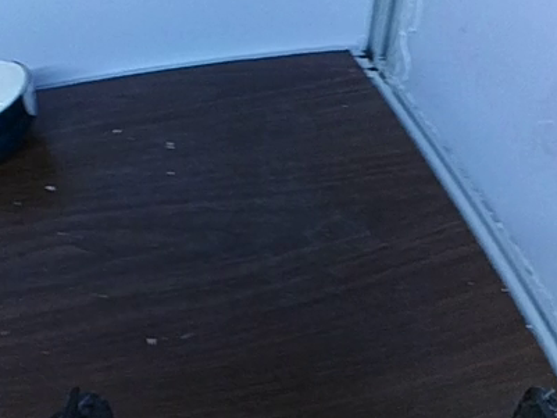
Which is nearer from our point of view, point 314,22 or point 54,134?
point 54,134

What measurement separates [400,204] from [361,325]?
0.388 ft

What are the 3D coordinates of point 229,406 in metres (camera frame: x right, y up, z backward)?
(-0.029, -0.117, -0.262)

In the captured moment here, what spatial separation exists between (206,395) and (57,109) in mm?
333

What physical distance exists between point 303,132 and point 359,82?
109 mm

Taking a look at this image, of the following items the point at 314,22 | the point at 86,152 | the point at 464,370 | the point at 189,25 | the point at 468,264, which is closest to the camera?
the point at 464,370

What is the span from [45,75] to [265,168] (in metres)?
0.30

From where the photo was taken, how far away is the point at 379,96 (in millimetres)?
476

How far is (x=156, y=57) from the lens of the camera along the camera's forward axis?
520mm

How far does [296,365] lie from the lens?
0.28 meters

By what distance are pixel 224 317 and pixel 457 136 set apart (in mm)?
317

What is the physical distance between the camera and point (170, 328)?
294 millimetres

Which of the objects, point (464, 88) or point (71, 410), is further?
point (464, 88)

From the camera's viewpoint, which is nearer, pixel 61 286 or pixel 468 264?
pixel 61 286

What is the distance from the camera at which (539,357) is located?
281mm

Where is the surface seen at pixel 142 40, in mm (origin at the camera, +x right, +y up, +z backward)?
(-157, 189, -500)

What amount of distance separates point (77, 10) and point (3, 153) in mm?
187

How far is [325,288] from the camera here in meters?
0.32

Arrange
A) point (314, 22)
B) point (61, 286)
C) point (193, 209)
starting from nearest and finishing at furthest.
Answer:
point (61, 286) → point (193, 209) → point (314, 22)

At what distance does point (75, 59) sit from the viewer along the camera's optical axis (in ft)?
1.61

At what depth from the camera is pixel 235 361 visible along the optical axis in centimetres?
28.2

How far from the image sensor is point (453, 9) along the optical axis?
17.07 inches

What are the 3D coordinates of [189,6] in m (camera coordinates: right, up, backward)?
(-0.101, 0.224, -0.485)
